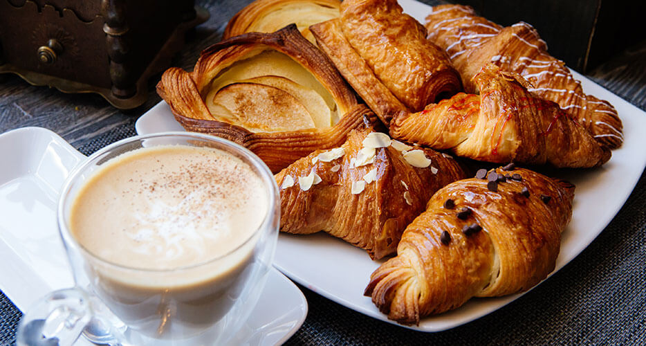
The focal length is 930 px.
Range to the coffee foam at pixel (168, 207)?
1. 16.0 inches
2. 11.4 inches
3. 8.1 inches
1. 16.0 inches

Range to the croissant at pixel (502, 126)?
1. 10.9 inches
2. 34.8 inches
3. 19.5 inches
3. 19.5 inches

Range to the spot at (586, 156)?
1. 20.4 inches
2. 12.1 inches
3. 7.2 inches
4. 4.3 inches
1. 20.4 inches

